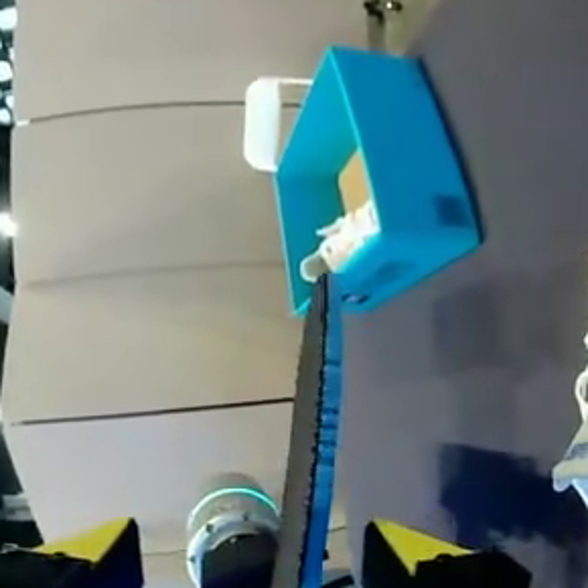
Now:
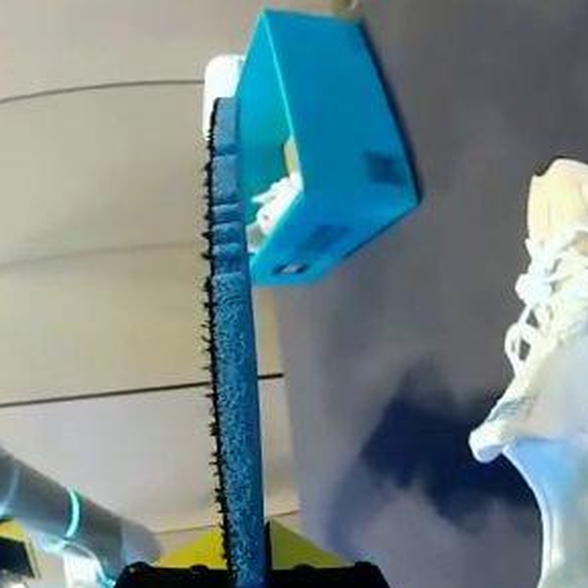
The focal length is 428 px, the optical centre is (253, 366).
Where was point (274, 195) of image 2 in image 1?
[339, 229]
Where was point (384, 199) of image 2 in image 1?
[449, 239]
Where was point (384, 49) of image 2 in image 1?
[444, 90]
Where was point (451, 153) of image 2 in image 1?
[513, 198]
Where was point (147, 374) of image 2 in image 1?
[190, 393]
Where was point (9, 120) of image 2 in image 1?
[49, 138]
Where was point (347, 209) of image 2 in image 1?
[416, 248]
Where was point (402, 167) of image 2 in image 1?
[466, 208]
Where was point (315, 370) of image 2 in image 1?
[377, 394]
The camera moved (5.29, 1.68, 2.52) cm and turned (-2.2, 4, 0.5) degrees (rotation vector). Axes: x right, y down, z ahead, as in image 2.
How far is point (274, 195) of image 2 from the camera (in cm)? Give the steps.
Match in image 1: (339, 229)
Lens distortion: too large to triangulate
Depth ≈ 57.6 cm
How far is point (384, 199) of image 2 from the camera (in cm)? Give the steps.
Match in image 1: (449, 239)
Lens distortion: too large to triangulate
Depth ≈ 42.3 cm
